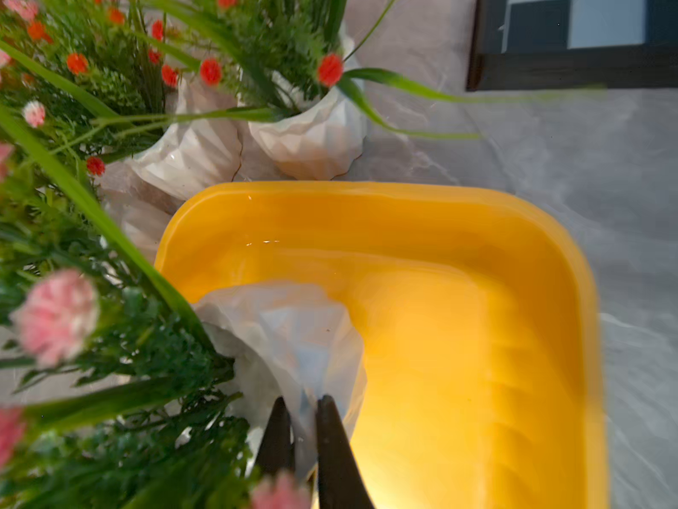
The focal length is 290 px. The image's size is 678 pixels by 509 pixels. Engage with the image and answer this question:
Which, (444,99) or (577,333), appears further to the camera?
(444,99)

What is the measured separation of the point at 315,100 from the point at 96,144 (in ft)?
0.452

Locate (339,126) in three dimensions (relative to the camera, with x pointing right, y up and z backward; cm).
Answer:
(-0.1, 8.1, -19.3)

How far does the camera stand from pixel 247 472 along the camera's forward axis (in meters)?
0.087

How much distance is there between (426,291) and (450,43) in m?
0.196

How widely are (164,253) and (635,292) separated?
0.306 metres

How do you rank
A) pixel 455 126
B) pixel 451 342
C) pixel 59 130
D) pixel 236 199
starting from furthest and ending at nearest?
pixel 455 126
pixel 451 342
pixel 236 199
pixel 59 130

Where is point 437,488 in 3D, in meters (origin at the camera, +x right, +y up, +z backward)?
(0.063, -0.142, -0.199)

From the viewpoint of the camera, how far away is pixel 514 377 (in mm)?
189

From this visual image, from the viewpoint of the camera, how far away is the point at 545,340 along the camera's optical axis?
0.164 m

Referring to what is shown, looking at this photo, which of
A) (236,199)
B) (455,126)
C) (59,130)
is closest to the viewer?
(59,130)

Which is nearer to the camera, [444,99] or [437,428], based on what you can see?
[437,428]

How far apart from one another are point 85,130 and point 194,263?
0.103 m

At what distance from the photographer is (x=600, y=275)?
0.209m

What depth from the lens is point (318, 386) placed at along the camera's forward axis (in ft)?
0.322

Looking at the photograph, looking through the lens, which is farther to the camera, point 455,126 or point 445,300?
point 455,126

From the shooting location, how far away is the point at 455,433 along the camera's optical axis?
0.202 metres

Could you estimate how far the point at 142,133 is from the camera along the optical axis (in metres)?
0.187

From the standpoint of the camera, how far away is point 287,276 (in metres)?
0.238

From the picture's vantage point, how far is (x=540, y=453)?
0.538 feet

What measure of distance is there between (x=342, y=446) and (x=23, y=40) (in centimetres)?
21.7

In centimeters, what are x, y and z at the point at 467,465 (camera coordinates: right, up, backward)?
(8.1, -12.6, -19.8)

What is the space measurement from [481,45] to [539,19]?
0.036 m
